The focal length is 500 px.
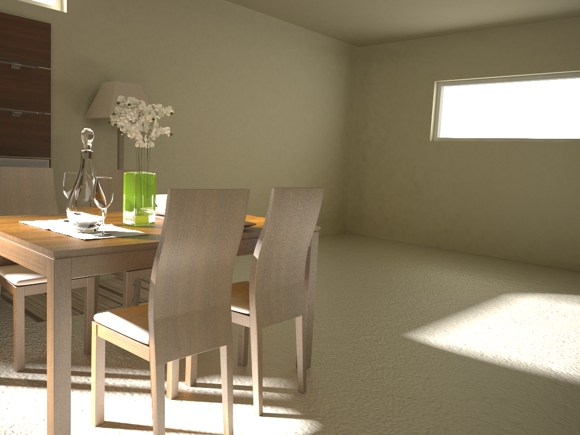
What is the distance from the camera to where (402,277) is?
5193 millimetres

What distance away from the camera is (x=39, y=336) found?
3.04m

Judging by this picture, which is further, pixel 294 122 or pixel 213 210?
pixel 294 122

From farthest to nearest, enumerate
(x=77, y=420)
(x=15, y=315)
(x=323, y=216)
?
(x=323, y=216) → (x=15, y=315) → (x=77, y=420)

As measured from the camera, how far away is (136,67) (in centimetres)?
524

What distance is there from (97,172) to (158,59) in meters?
2.61

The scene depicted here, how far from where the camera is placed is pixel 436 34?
701cm

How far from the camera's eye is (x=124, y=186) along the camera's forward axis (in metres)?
2.40

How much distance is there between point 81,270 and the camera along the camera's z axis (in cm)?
176

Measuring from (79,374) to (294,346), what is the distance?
122 cm

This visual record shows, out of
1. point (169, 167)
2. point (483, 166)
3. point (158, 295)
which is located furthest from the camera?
point (483, 166)

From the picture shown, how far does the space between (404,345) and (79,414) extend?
1.95 metres

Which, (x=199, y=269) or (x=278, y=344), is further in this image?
(x=278, y=344)

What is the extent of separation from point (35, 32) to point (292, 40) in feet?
11.3

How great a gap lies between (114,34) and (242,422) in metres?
4.24

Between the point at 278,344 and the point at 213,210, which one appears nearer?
the point at 213,210

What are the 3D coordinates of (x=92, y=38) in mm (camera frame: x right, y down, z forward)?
(-1918, -1737, 4867)

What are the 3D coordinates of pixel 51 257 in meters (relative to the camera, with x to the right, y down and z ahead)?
(-0.81, 0.14, 1.71)

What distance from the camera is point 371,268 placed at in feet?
18.4

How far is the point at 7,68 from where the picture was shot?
14.2ft

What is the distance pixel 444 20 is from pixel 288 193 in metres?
5.15

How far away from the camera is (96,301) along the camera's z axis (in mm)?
3268

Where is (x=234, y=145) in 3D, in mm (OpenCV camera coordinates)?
(-698, -905, 6347)
